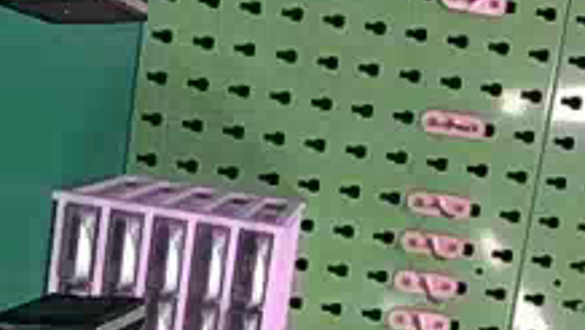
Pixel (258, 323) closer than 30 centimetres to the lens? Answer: No.
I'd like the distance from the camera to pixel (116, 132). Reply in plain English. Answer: That's 70.3 centimetres.
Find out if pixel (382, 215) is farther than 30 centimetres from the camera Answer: Yes.
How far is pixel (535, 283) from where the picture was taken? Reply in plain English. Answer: Roughly 67.6 centimetres.
